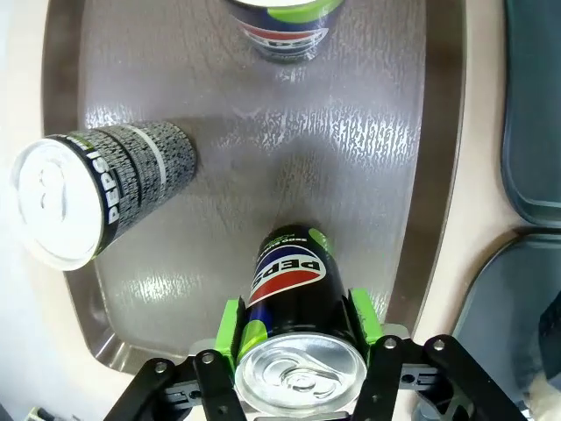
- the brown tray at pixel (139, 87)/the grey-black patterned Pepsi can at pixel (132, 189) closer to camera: the grey-black patterned Pepsi can
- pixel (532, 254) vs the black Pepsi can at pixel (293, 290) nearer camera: the black Pepsi can at pixel (293, 290)
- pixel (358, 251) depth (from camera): 23 cm
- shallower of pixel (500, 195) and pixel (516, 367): pixel (500, 195)
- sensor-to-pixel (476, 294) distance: 24 cm
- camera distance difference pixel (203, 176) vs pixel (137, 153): 8 cm
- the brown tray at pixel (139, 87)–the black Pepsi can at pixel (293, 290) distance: 17 cm
